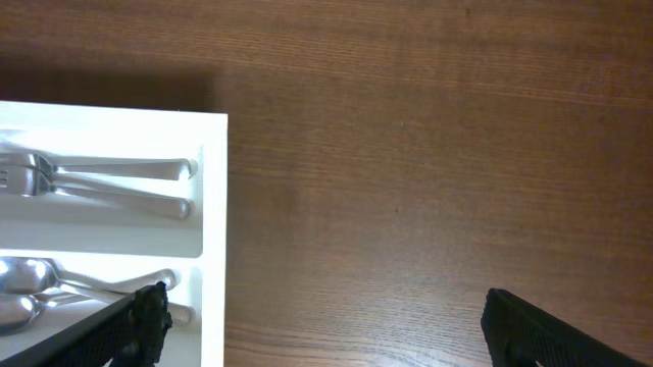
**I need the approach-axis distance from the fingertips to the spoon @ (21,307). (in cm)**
15.3

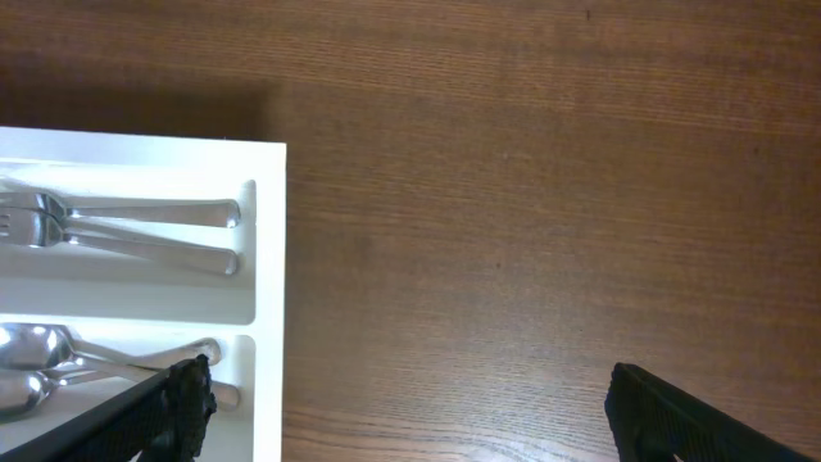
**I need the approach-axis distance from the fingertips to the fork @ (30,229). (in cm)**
19.6

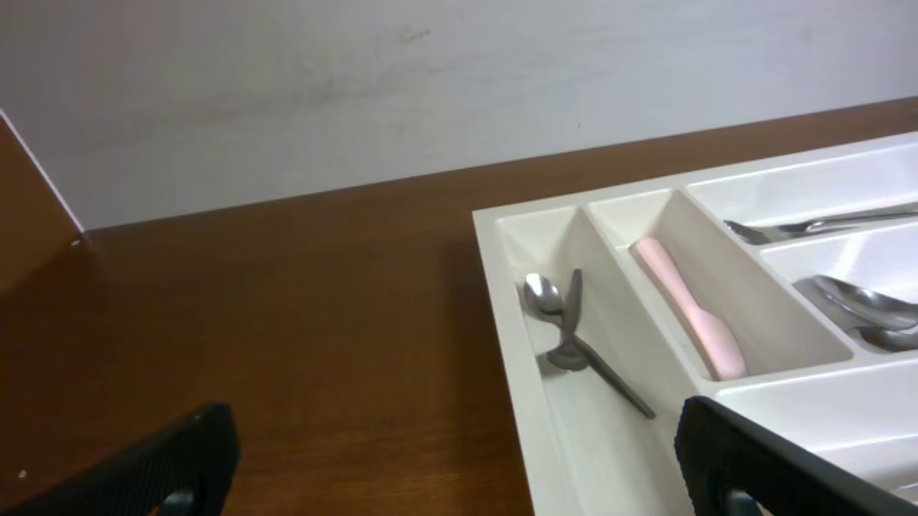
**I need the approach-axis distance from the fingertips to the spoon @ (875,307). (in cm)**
17.2

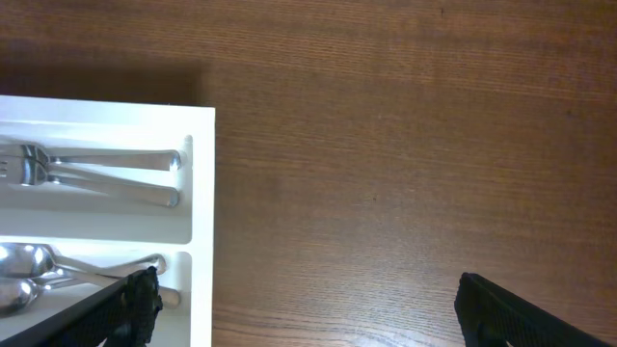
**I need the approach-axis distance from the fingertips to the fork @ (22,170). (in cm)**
19.6

